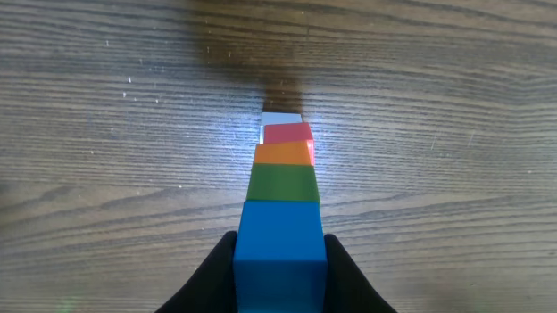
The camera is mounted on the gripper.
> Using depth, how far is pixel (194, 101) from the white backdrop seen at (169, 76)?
I don't see any white backdrop in this image.
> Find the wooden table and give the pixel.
(101, 130)
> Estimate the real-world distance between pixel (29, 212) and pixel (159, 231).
It comes to 10.0 cm.
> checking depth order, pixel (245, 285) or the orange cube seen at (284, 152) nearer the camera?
It looks like pixel (245, 285) is nearer.
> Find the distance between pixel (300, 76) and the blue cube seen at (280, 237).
That's roughly 12.8 cm.
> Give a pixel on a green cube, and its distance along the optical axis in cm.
(284, 183), 10.7 cm
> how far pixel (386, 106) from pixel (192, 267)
They're about 20.5 cm apart.
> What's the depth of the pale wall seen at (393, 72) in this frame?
I can't answer that: there isn't a pale wall in the photo.
